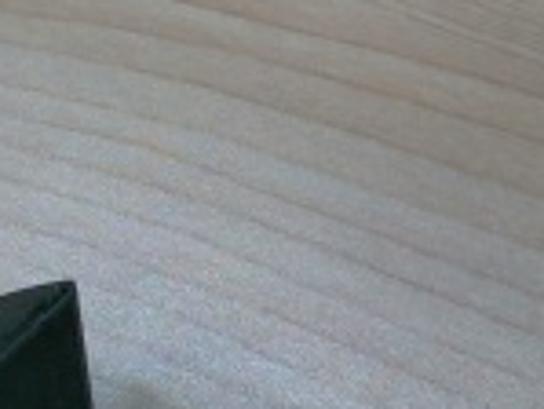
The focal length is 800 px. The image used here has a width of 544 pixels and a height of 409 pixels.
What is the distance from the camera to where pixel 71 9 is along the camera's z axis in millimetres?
140

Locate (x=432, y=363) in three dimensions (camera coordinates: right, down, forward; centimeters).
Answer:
(2.1, 2.1, 10.1)

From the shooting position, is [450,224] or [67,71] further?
[67,71]

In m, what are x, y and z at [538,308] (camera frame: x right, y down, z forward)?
(0.036, 0.014, 0.102)

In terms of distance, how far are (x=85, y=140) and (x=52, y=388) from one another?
0.176 ft

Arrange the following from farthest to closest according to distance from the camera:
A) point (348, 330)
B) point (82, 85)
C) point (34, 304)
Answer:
point (82, 85)
point (348, 330)
point (34, 304)

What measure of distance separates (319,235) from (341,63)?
3.0cm

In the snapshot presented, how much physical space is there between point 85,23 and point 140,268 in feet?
0.151

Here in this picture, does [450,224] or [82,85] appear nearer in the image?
[450,224]

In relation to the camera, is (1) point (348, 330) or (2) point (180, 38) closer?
(1) point (348, 330)

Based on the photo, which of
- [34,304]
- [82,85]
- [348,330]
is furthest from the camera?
[82,85]

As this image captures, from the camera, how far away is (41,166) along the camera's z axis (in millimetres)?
126

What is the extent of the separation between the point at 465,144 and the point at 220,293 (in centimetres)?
4.2

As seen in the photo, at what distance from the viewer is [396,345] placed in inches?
4.06

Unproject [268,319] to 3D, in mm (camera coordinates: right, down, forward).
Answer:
(0, 16, 108)

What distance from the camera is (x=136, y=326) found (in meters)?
0.111

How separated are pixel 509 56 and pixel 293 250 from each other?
4.6cm

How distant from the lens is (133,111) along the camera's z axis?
128 mm

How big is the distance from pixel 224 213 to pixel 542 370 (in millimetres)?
50

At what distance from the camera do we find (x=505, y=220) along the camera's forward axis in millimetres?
109

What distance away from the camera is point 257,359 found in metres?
0.105

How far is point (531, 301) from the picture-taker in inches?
4.05

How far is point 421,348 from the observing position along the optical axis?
0.336 feet
